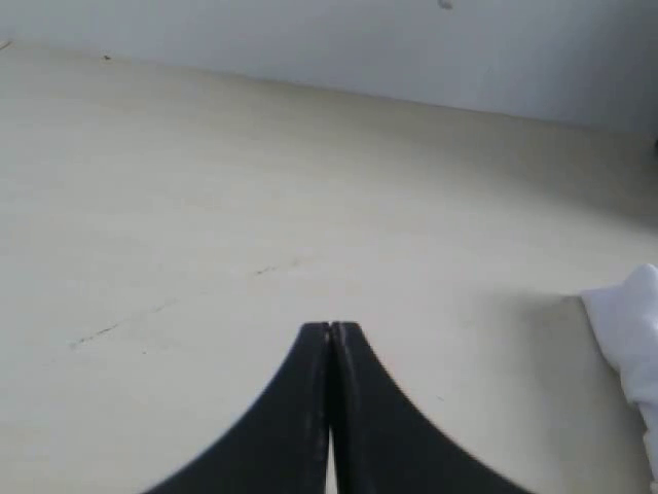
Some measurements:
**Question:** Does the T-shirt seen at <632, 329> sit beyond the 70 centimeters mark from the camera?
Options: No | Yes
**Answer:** No

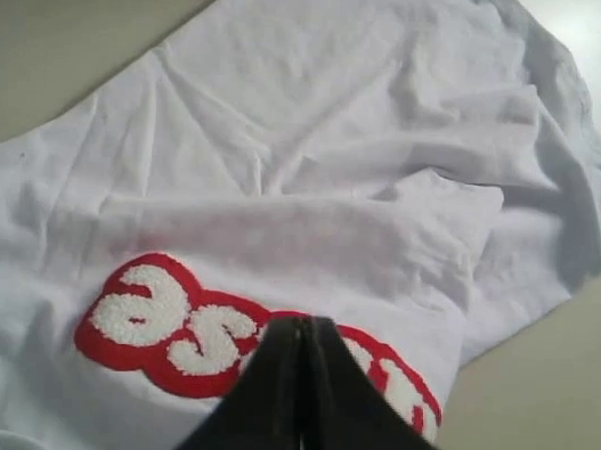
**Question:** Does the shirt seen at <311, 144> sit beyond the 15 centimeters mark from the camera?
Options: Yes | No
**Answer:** Yes

